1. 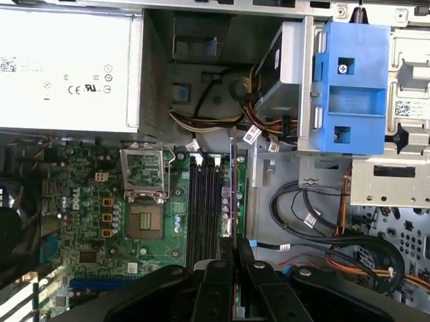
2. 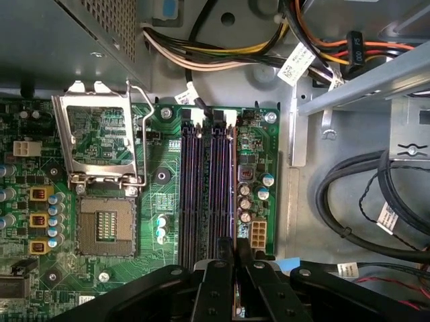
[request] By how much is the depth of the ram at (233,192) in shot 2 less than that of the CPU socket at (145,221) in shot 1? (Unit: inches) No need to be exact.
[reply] 6
